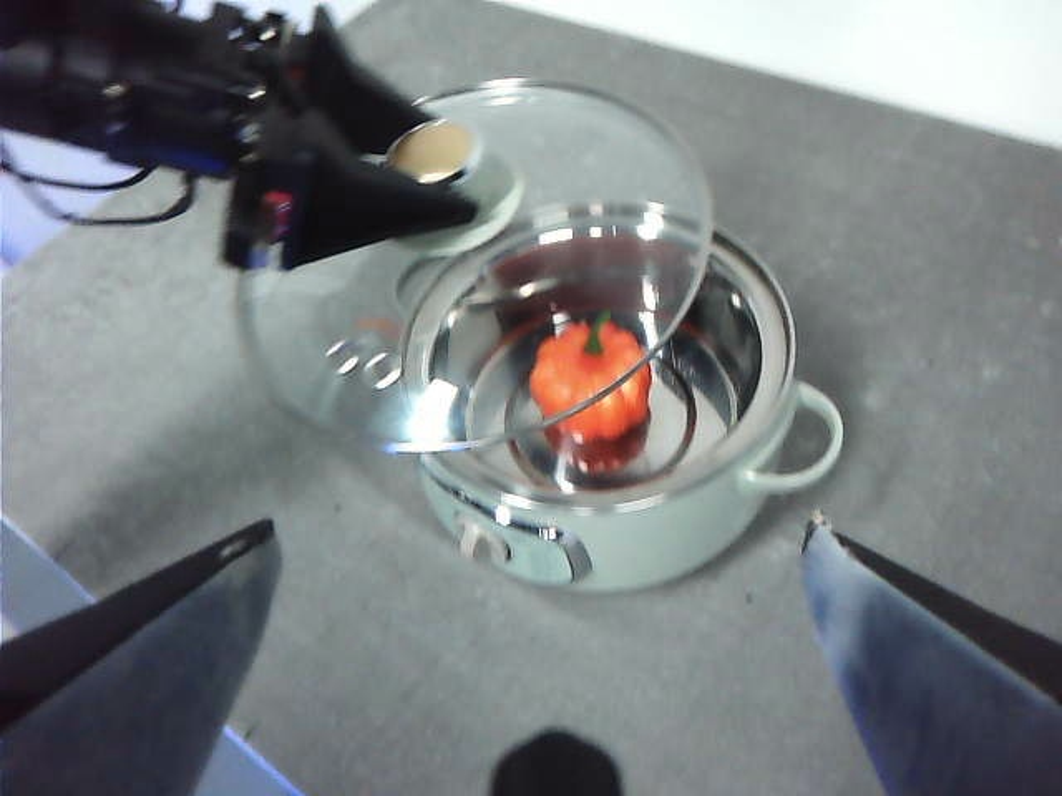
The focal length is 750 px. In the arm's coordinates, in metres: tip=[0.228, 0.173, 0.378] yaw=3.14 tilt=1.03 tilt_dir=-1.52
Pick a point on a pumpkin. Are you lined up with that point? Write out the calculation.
Pumpkin: at (589, 375)
Going straight down, the gripper lands: below the picture
Offset right in the picture ≈ 0.011 m
Offset up in the picture ≈ 0.241 m
Picture right, in the arm's axes = (cos(yaw), sin(yaw)) = (cos(3.14), sin(3.14)) = (-1.000, 0.002)
Picture up, in the arm's axes = (-sin(yaw), cos(yaw)) = (-0.002, -1.000)
Move = offset right × picture right + offset up × picture up = 0.011 × (-1.000, 0.002) + 0.241 × (-0.002, -1.000) = (-0.011, -0.241) m
New position = tip + move = (0.228, 0.173) + (-0.011, -0.241) = (0.217, -0.068) m
Distance to move = √((-0.011)² + (-0.241)²) = 0.241 m
Lined up (within 0.02 m)? 0.241 ≥ 0.02, so no
